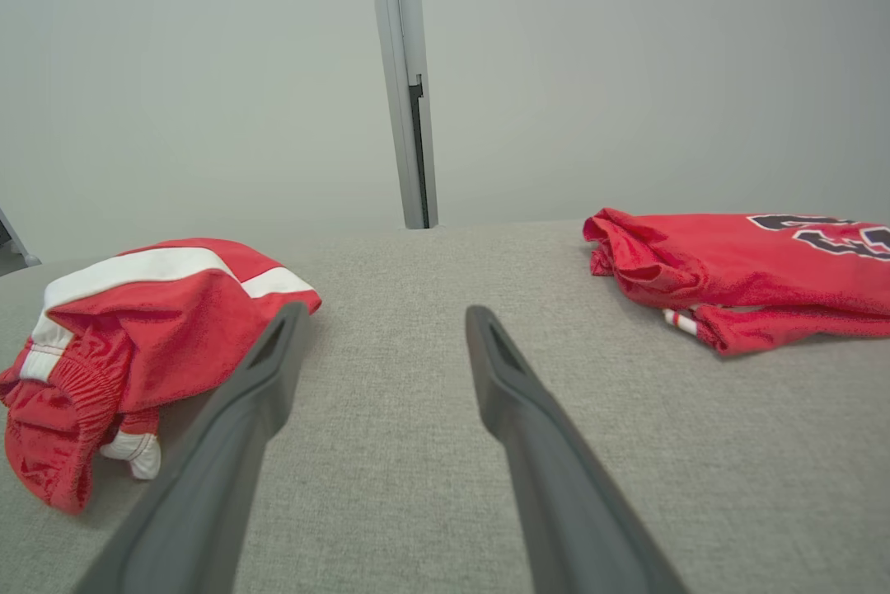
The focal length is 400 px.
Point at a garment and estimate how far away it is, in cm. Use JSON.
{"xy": [152, 320], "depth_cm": 20.1}
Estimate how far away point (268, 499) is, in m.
0.199
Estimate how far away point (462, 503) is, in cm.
18.4
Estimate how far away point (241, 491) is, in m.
0.066
